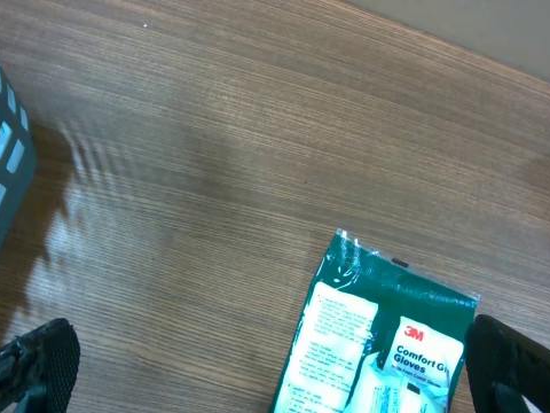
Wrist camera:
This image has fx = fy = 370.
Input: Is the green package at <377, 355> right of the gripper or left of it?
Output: right
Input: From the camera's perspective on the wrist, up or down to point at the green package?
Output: down
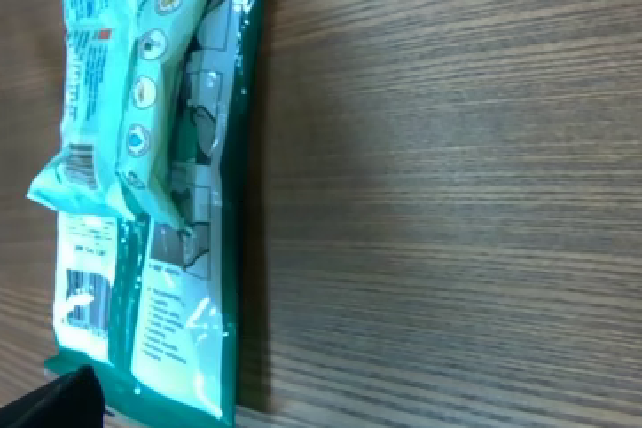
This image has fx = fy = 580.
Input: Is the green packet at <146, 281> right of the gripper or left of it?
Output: left
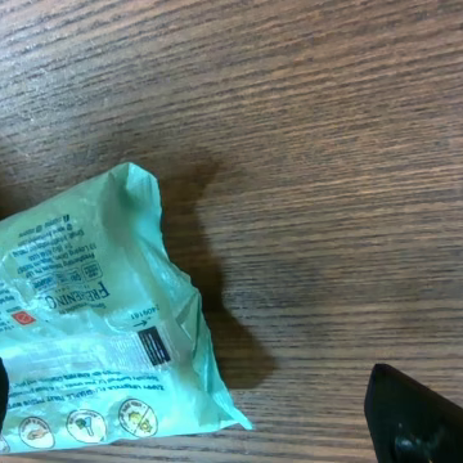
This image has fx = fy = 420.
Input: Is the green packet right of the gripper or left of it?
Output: left
